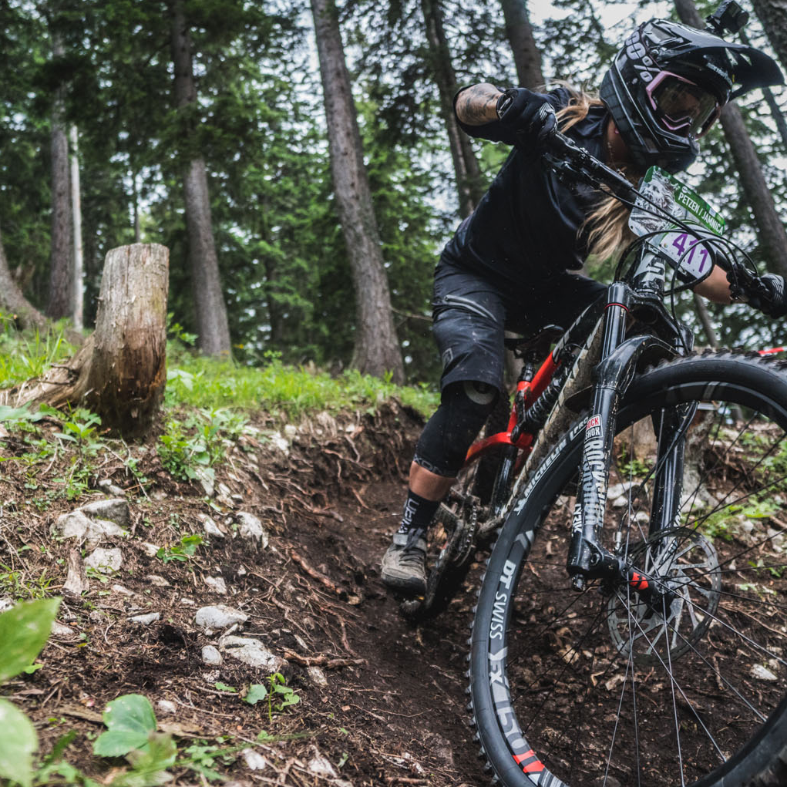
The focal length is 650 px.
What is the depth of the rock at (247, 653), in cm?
192.4
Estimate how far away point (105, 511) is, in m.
2.410
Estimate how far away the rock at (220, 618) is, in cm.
206.1
